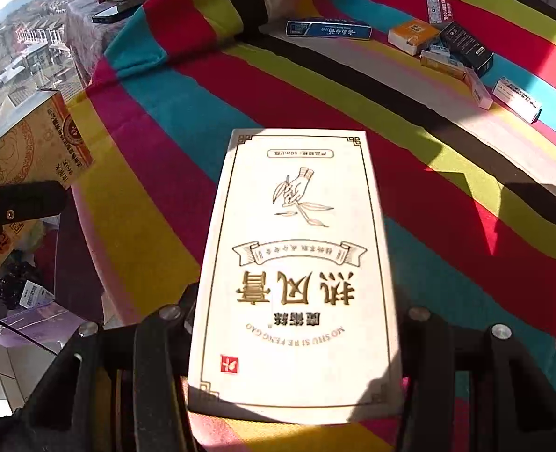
The spot at pixel (475, 187) further away than the orange-and-white box @ (412, 35)? Answer yes or no.

no

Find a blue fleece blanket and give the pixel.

There isn't a blue fleece blanket in this view.

Let me know the depth of the spot at pixel (154, 255). Answer in a sentence.

The photo places the spot at pixel (154, 255) at a depth of 16.0 cm.

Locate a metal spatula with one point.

I can't answer that: there isn't a metal spatula in the photo.

What is the Euclidean distance between the spot at pixel (476, 95) and the spot at pixel (426, 107)? Answer in a sentence.

Measured point to point, the spot at pixel (476, 95) and the spot at pixel (426, 107) are 10.0 cm apart.

